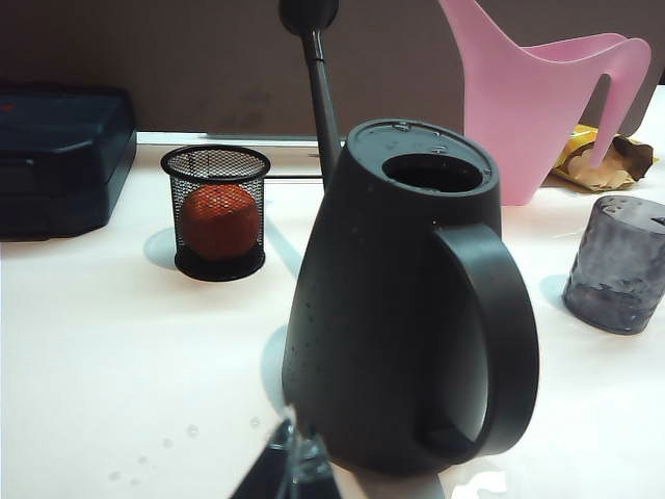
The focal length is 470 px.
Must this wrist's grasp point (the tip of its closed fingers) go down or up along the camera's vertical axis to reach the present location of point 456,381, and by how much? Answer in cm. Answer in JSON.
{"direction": "down", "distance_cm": 2.8}

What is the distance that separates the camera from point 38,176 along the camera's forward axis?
431 mm

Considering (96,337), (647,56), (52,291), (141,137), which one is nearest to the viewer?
(96,337)

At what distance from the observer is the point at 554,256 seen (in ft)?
1.702

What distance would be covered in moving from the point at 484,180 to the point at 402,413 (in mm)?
126

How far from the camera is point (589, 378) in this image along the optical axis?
354mm

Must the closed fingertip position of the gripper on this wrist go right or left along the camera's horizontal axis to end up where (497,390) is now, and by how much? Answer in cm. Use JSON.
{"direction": "right", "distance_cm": 7.1}

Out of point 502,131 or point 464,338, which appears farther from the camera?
point 502,131

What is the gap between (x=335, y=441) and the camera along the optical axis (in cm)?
27.0

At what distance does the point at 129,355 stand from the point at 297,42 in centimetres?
51.7

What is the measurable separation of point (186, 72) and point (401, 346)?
592 millimetres

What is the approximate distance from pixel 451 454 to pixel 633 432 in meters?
0.165

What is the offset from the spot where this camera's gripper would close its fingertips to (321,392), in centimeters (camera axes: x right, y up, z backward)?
(-0.2, -4.2, -17.0)

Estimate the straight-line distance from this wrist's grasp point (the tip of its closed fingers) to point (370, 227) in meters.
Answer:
0.140

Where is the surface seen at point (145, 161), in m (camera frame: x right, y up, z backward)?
(-0.273, 0.124, -0.661)

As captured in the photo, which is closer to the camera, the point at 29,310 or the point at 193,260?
the point at 29,310

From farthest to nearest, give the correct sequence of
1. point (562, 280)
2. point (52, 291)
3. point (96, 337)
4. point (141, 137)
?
point (141, 137), point (562, 280), point (52, 291), point (96, 337)

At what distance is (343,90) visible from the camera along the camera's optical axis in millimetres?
735

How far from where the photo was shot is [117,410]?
296mm

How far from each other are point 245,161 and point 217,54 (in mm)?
312

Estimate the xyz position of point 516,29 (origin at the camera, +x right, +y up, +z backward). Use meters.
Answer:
(0.271, 0.341, -0.732)

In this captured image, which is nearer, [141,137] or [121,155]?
[121,155]

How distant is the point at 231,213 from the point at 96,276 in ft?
0.439

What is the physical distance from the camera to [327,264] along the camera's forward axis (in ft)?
0.808

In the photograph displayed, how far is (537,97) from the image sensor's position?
1.772 feet

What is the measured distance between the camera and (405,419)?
0.809 ft

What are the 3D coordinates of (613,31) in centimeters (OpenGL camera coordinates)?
(43.9, 35.4, -76.4)
